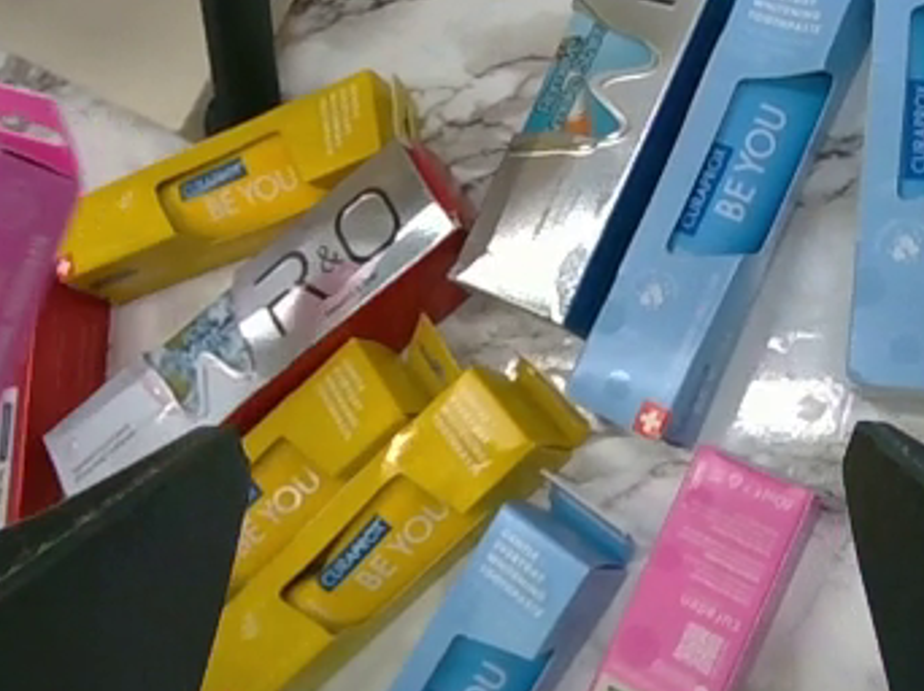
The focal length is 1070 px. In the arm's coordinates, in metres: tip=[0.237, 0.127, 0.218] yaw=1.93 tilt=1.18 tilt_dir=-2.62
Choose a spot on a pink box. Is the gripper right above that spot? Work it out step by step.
Pink box: at (722, 560)
Going straight down, the gripper lands at: (793, 532)
Gap right in the picture ≈ -0.021 m
Gap up in the picture ≈ -0.007 m
Picture right, in the arm's axes = (cos(yaw), sin(yaw)) = (cos(1.93), sin(1.93)) = (-0.352, 0.936)
Picture up, in the arm's axes = (-sin(yaw), cos(yaw)) = (-0.936, -0.352)
Move = gap right * picture right + gap up * picture up = -0.021 * (-0.352, 0.936) + (-0.007) * (-0.936, -0.352) = (0.014, -0.017) m
Goal = tip + move = (0.237, 0.127) + (0.014, -0.017) = (0.251, 0.110) m
Length of the move = sqrt(0.014^2 + (-0.017)^2) = 0.022 m
Lined up (within 0.02 m)? 0.022 >= 0.02, so no
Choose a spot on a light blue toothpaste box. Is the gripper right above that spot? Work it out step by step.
Light blue toothpaste box: at (541, 576)
Going straight down, the gripper lands at: (793, 532)
Gap right in the picture ≈ -0.079 m
Gap up in the picture ≈ -0.010 m
Picture right, in the arm's axes = (cos(yaw), sin(yaw)) = (cos(1.93), sin(1.93)) = (-0.352, 0.936)
Picture up, in the arm's axes = (-sin(yaw), cos(yaw)) = (-0.936, -0.352)
Move = gap right * picture right + gap up * picture up = -0.079 * (-0.352, 0.936) + (-0.010) * (-0.936, -0.352) = (0.037, -0.070) m
Goal = tip + move = (0.237, 0.127) + (0.037, -0.070) = (0.274, 0.057) m
Length of the move = sqrt(0.037^2 + (-0.070)^2) = 0.079 m
Lined up (within 0.02 m)? 0.079 >= 0.02, so no
